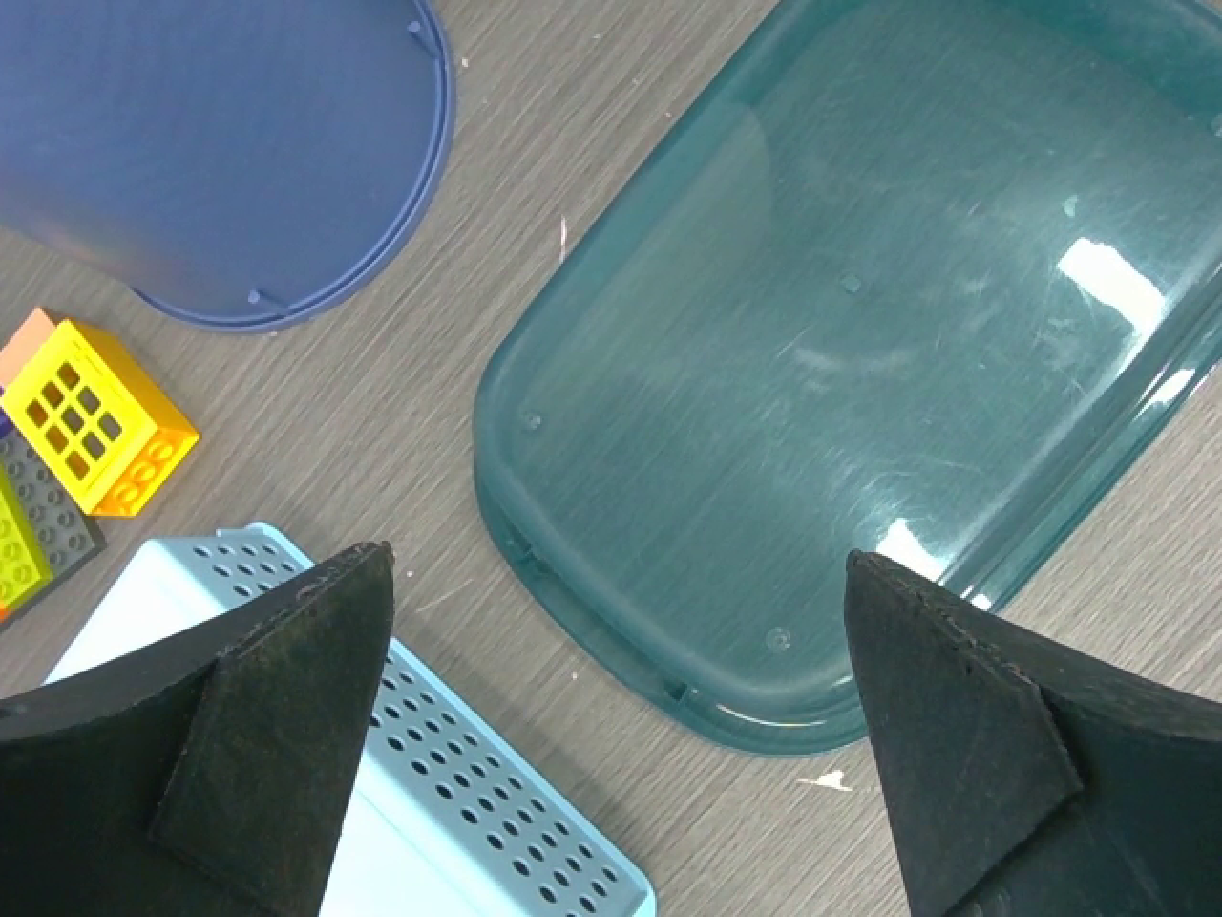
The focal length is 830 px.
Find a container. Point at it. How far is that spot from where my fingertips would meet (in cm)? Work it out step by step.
Where the fingertips would meet: at (615, 563), depth ≈ 14.9 cm
Container: at (919, 276), depth ≈ 29.6 cm
Forward = object depth − fingertip depth = 29.6 − 14.9 = 14.7 cm
Right of the fingertips ≈ 10.7 cm
Down from the fingertips ≈ -8.5 cm
Total distance = √(forward² + right² + down²) = √(14.7² + 10.7² + (-8.5)²) = 20.1 cm
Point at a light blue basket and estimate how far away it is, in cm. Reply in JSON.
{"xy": [470, 845], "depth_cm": 32.5}
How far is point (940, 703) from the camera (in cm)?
10.4
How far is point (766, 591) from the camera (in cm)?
30.1
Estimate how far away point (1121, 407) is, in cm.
28.3
